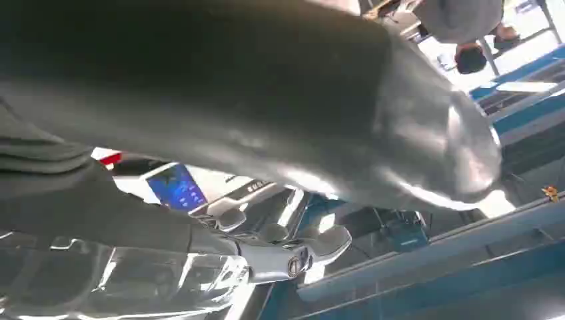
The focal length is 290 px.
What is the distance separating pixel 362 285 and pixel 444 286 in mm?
734

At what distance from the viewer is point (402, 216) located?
6.829ft

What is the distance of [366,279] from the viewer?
7.980ft

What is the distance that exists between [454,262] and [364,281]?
0.710m

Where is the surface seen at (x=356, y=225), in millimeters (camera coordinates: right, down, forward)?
(934, 797, 3651)

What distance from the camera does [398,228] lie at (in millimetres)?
2066

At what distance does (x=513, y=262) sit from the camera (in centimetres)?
172.0

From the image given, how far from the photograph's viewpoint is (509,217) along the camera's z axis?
202.3 centimetres

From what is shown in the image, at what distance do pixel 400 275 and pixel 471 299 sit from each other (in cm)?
57.4

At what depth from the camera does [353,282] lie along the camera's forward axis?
247.5 centimetres

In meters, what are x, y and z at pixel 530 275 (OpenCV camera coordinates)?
(1.471, 0.672, 1.701)

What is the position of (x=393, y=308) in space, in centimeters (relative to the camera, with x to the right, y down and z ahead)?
(77.7, 103.0, 201.6)

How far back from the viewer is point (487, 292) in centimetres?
180.7

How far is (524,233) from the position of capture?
202.1 centimetres

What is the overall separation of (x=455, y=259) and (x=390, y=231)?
0.582 metres

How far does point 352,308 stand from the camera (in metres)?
2.124
